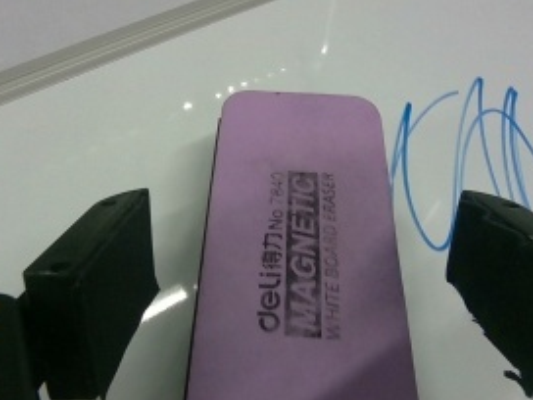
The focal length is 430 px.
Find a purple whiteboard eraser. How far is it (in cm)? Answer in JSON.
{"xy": [300, 371], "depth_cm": 9.0}
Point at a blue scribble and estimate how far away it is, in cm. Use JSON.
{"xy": [508, 183], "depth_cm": 15.7}
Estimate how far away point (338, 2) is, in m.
0.210
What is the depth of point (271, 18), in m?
0.202
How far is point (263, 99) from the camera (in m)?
0.134
